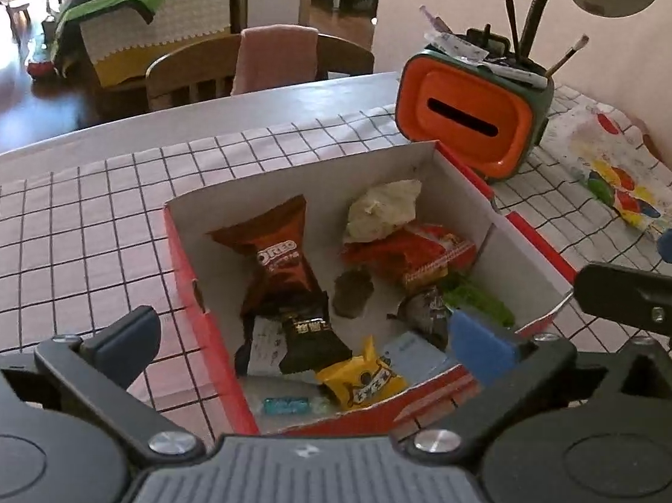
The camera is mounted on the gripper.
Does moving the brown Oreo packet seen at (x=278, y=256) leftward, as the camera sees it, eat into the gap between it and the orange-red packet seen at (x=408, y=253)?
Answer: no
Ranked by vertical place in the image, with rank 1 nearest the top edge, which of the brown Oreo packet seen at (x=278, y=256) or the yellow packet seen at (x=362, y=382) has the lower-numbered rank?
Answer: the brown Oreo packet
